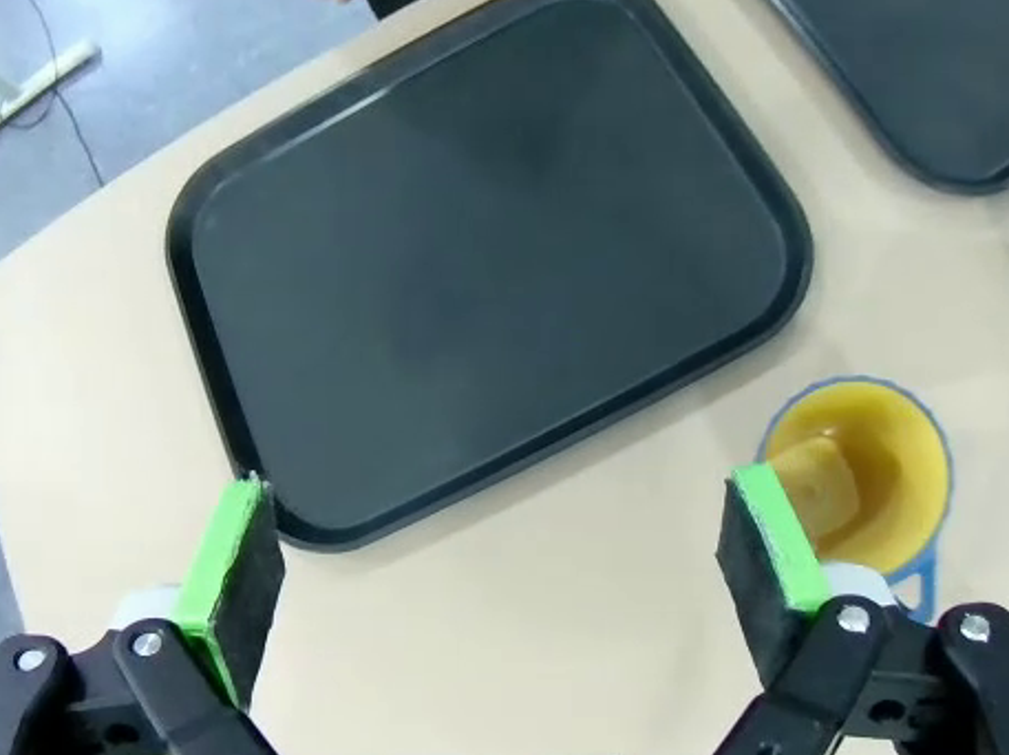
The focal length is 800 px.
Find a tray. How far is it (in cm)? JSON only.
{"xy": [513, 235], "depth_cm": 44.8}
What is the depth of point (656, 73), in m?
0.458
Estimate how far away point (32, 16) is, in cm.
189.6
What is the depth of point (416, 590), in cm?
40.4
